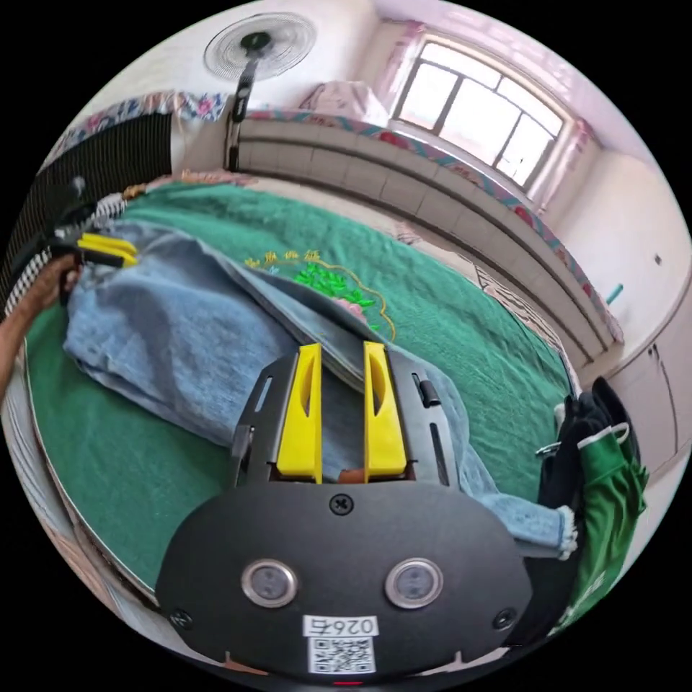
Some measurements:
Estimate the camera's range to the spot at pixel (x=254, y=231). [cm] Answer in JSON.
Answer:
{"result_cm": 53.5}
Find the distance between the spot at pixel (x=420, y=189) and the camera. [cm] Answer in JSON.
Answer:
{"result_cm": 124.6}
Depth reading at the spot at pixel (x=435, y=291)? [cm] Answer in JSON.
Answer:
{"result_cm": 57.9}
What distance is there between the spot at pixel (x=362, y=251) and the spot at pixel (x=435, y=291)? [cm] Answer in JSON.
Answer:
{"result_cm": 25.5}
Estimate the true distance between the spot at pixel (x=254, y=231) and the spot at pixel (x=420, y=189). [cm] Answer in JSON.
Answer:
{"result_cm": 143.9}
What distance is the spot at pixel (x=362, y=251) from the camera at? [cm] Answer in JSON.
Answer:
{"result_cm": 58.2}
